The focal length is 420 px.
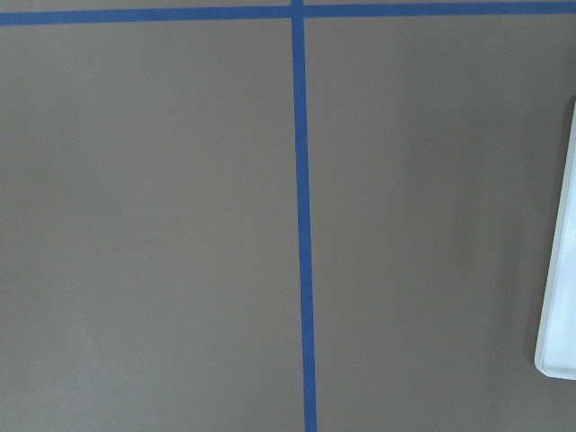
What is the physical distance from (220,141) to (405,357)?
234 mm

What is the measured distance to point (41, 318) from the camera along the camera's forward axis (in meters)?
0.339

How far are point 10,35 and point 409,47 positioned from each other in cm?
31.9

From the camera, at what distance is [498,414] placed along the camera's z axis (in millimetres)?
352

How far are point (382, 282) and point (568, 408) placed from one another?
7.65 inches

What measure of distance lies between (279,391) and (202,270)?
0.391 feet

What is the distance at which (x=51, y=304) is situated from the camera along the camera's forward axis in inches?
13.35

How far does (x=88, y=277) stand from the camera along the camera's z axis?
339 millimetres

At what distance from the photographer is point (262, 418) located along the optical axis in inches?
13.67

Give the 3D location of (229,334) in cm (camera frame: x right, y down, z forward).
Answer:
(-4.8, 9.5, 34.4)

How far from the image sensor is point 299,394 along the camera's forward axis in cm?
34.7

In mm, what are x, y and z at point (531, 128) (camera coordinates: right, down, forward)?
(199, -74, 343)

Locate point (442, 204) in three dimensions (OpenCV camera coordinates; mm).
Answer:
(126, -11, 344)

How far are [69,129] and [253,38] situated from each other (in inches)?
6.43

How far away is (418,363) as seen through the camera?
349 mm

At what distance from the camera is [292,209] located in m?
0.341

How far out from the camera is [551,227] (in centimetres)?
34.7

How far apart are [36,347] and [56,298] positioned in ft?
0.145
